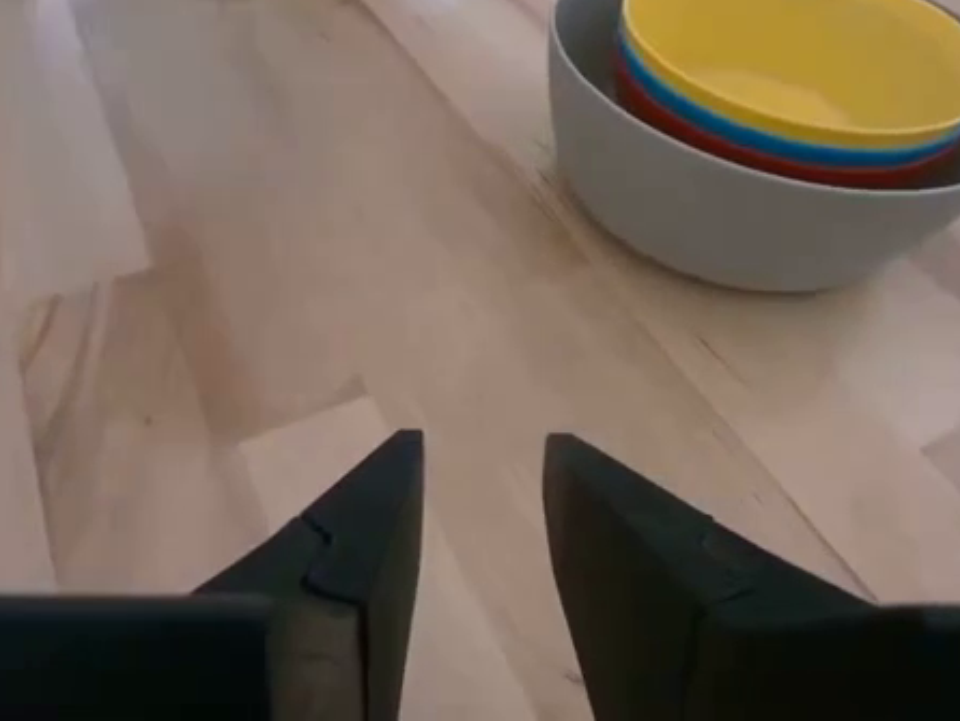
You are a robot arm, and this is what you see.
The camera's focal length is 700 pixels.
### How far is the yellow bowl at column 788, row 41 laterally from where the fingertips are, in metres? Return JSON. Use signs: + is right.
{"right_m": 0.126}

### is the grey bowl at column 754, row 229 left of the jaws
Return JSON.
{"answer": false}

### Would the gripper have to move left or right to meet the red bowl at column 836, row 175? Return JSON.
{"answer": "right"}

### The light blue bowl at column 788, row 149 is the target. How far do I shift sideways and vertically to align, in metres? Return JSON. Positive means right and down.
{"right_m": 0.094, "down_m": -0.035}

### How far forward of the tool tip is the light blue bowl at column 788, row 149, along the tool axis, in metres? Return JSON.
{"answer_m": 0.117}

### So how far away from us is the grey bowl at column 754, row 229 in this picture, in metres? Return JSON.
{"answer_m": 0.208}

